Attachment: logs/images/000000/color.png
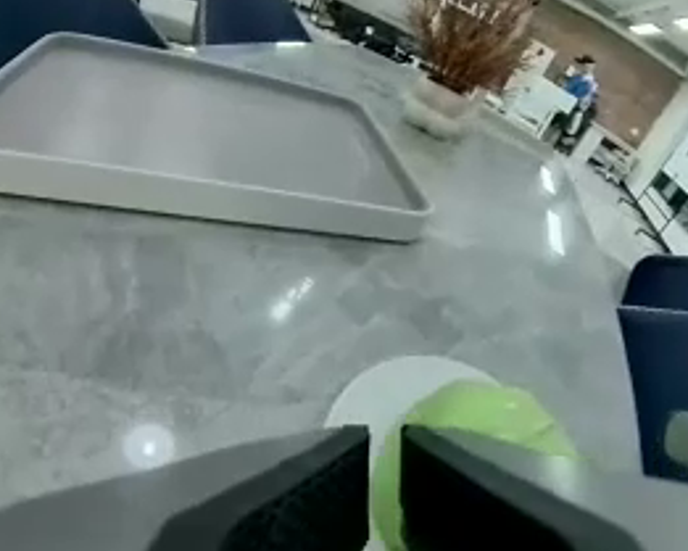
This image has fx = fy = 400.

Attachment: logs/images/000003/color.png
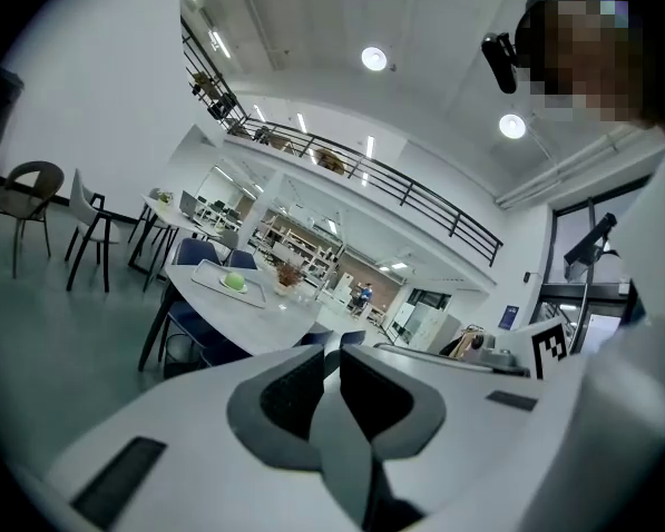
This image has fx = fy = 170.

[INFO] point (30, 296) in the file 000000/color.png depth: 0.183 m
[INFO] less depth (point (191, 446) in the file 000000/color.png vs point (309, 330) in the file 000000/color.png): Point (191, 446) in the file 000000/color.png
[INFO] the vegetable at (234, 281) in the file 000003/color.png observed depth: 0.753 m
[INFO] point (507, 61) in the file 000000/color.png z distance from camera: 0.505 m
